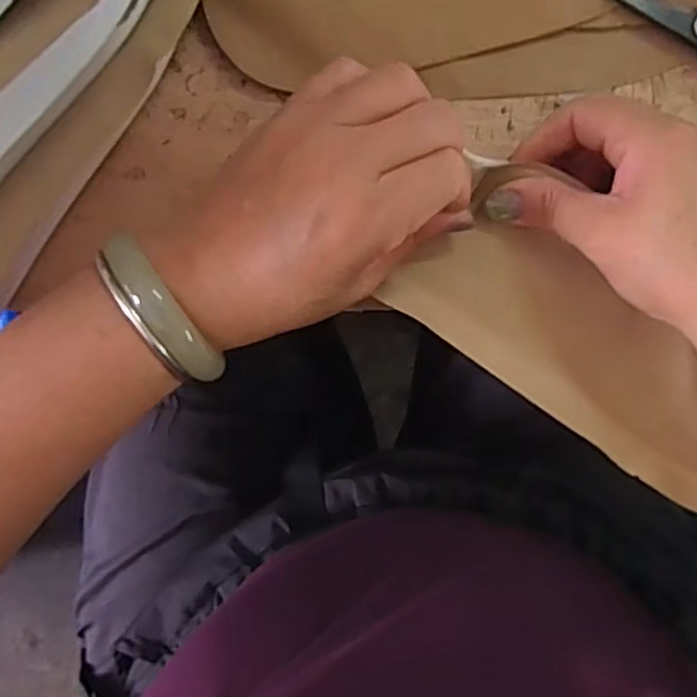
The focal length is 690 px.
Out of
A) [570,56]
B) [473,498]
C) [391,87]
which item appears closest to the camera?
[391,87]

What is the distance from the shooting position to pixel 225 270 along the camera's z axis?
0.26m

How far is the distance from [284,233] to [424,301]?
78 millimetres

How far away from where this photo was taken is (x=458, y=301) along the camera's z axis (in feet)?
0.98

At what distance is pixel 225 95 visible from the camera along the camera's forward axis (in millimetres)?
328

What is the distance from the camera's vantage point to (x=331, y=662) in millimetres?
252

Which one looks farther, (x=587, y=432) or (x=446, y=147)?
(x=587, y=432)

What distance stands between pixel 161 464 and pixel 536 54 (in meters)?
0.34

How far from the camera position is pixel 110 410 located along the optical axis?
0.27m

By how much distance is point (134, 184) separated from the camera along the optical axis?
32.4 centimetres

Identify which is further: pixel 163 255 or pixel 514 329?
pixel 514 329

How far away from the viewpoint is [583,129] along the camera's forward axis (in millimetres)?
282

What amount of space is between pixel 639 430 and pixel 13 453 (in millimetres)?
259

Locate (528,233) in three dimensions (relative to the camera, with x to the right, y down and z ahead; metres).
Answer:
(0.084, -0.054, 0.313)

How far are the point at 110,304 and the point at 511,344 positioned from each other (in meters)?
0.16

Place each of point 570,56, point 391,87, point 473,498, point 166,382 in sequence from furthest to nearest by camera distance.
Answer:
point 473,498
point 570,56
point 166,382
point 391,87

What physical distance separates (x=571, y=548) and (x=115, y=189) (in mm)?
316

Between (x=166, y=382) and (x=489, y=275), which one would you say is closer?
(x=166, y=382)

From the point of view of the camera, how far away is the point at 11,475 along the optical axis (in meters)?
0.26

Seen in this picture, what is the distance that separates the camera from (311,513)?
422 mm

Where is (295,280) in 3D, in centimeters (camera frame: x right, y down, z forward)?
(-1.8, -2.5, 25.0)

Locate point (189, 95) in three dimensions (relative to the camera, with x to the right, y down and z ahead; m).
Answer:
(-0.074, -0.120, 0.328)

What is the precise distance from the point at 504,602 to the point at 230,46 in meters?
0.28
